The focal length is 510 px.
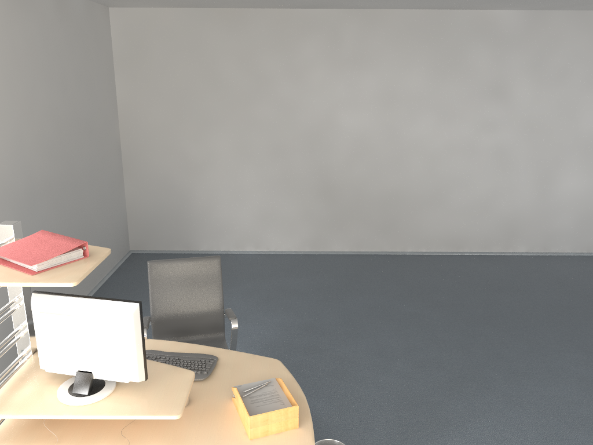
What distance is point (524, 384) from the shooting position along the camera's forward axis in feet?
12.8

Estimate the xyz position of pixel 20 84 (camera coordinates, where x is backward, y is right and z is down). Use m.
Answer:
(-4.04, -2.17, -1.08)

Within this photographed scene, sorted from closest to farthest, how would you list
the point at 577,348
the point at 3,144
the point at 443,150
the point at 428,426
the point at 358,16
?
the point at 428,426 → the point at 3,144 → the point at 577,348 → the point at 358,16 → the point at 443,150

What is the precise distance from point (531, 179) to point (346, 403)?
427 centimetres

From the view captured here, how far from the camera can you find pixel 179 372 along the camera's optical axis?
241 cm

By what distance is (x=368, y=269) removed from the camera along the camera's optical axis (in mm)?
6211

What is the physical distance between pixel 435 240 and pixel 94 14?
4832 millimetres

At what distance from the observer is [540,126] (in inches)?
248

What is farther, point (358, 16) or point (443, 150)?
point (443, 150)

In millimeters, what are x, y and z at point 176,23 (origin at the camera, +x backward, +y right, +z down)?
(-5980, -1392, -2316)

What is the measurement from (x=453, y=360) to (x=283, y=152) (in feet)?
10.8

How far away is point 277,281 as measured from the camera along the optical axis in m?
5.81

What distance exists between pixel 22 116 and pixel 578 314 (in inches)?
210

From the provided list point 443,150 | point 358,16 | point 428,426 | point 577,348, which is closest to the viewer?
point 428,426

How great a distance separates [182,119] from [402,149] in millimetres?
2737

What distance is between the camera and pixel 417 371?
13.3 feet

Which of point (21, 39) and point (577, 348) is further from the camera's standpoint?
point (577, 348)

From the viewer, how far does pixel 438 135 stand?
634 centimetres

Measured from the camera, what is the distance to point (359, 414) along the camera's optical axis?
354cm

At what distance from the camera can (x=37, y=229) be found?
4323 millimetres

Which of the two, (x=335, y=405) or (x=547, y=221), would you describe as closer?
(x=335, y=405)

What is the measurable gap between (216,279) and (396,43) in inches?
156

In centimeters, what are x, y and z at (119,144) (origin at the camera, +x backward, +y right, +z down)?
(-632, -218, -96)
